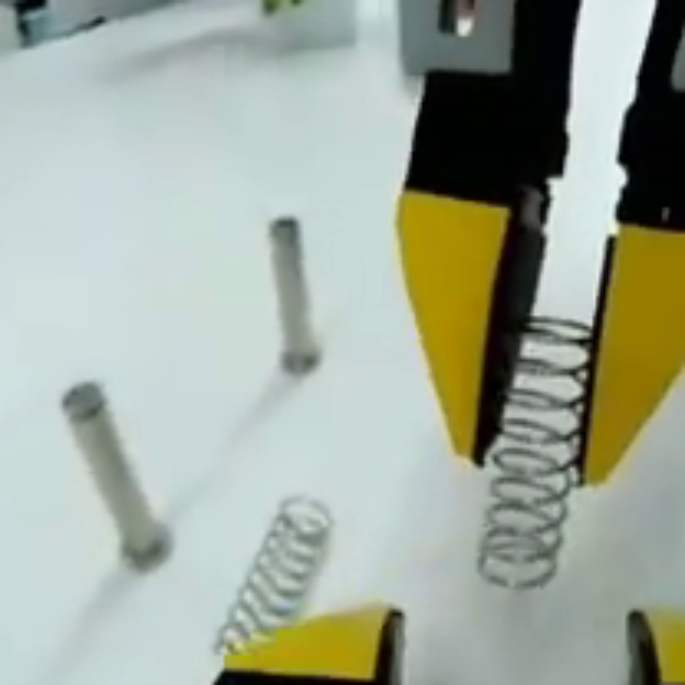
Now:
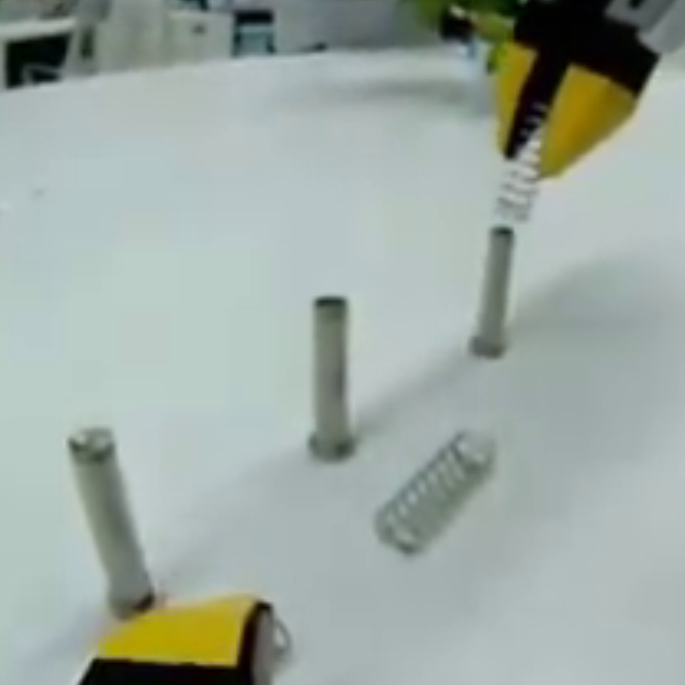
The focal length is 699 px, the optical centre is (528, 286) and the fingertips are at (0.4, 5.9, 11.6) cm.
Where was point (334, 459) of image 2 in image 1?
[152, 563]
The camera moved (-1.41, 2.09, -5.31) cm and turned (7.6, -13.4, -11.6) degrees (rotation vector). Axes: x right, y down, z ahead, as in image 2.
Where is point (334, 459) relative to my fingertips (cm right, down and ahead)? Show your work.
In image 1: (152, 563)
Lens distortion: too large to triangulate
Estimated depth: about 23.1 cm
Right of the camera: about -6.7 cm
Down from the camera: about 6.0 cm
From the fingertips = (right, down, depth) - fingertips = (-6.7, 6.0, 23.1) - (0.4, 5.9, 11.6) = (-7.1, 0.1, 11.5) cm
Between the fingers? no
